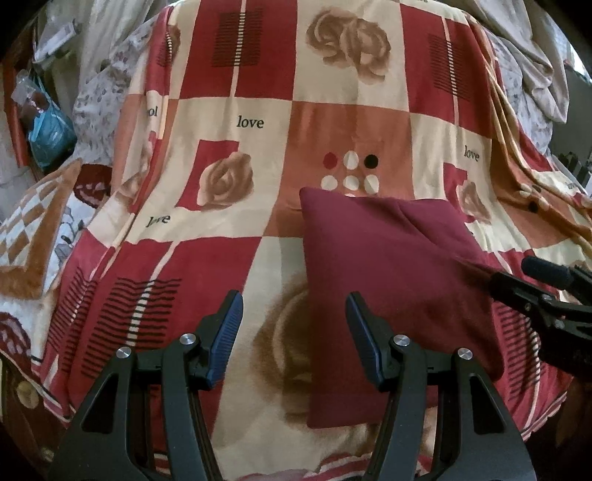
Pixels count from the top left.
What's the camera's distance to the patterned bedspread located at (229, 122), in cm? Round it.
40 cm from the camera.
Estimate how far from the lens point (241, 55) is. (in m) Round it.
I'd say 0.35 m.
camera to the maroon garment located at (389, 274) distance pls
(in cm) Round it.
Close to 18 cm.
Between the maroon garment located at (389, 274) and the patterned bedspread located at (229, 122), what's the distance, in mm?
Close to 404 mm.
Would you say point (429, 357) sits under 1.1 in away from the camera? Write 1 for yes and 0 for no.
0
